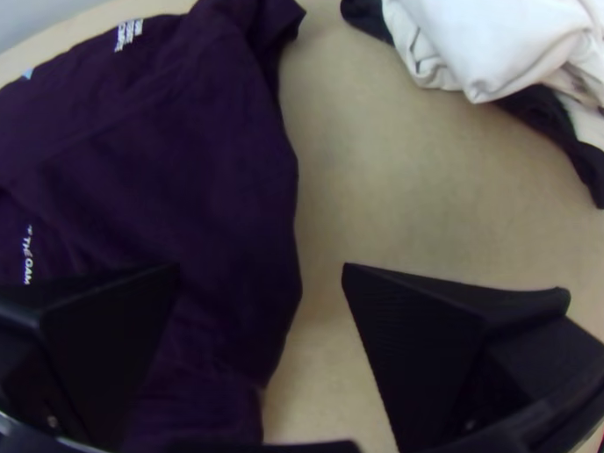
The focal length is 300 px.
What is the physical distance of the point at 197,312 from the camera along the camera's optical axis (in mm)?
135

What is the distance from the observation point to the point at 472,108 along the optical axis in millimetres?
202

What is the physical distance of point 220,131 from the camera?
0.524 ft

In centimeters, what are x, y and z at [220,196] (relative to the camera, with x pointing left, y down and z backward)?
(4.2, -1.5, -15.1)

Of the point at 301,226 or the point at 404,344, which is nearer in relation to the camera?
the point at 404,344

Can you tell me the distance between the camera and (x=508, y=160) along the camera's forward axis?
7.53 inches

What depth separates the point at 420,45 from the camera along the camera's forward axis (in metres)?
0.170

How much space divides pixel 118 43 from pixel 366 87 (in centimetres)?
20.6

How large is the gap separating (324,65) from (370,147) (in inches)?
3.08

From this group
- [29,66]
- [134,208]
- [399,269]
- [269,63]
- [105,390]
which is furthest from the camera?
[29,66]

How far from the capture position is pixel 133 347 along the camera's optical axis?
72 millimetres

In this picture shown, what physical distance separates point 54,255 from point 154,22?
7.98 inches

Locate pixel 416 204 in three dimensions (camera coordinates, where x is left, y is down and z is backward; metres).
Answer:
(-0.073, -0.013, -0.182)

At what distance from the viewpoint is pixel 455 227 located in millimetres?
178

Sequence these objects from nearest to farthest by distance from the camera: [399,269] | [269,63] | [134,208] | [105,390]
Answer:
[105,390]
[134,208]
[399,269]
[269,63]

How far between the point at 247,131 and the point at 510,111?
214 mm

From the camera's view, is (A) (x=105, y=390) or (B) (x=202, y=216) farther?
(B) (x=202, y=216)

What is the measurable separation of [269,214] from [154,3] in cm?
29.3

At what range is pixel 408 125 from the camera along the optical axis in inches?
7.72

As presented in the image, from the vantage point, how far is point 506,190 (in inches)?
7.28

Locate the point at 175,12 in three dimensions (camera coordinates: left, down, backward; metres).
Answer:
(0.125, -0.217, -0.230)

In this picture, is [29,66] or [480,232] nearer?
[480,232]

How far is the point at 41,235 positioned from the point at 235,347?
158mm
